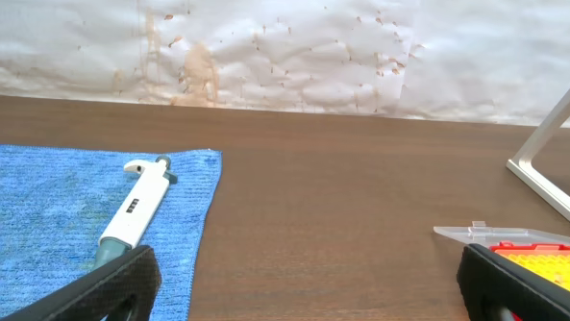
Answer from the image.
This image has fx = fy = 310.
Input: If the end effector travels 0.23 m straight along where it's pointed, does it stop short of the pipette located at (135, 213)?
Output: no
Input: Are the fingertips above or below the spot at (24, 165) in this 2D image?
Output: The fingertips appear below the spot at (24, 165) in the 2D image.
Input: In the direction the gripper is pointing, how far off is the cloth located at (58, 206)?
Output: The cloth located at (58, 206) lies ahead of the gripper tips, along the gripper axis, by 0.184 m.
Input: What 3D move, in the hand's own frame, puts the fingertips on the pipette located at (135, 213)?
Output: The hand-frame displacement from the fingertips to the pipette located at (135, 213) is 0.176 m left, 0.120 m down and 0.165 m forward.
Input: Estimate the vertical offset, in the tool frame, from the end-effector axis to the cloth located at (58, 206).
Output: The gripper's vertical error to the cloth located at (58, 206), expressed in its own frame, is 0.130 m down.
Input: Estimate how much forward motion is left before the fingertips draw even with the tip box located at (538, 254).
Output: Ignoring sideways offset, the tip box located at (538, 254) is ahead of the fingertips along the gripper's axis by 0.147 m.
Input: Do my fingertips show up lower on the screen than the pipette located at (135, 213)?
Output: Yes.
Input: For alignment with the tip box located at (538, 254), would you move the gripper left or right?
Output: Aligning the TCP with the tip box located at (538, 254) requires a shift to the right.
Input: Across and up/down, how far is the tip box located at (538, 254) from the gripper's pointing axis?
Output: The sideways and vertical offset from the gripper's axis to the tip box located at (538, 254) is 0.202 m right and 0.132 m down.
